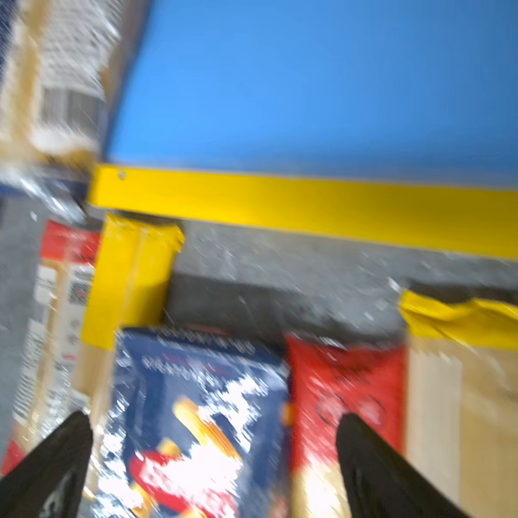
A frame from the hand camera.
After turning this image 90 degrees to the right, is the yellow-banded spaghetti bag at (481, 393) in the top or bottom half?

bottom

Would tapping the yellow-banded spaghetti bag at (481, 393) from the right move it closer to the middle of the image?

yes

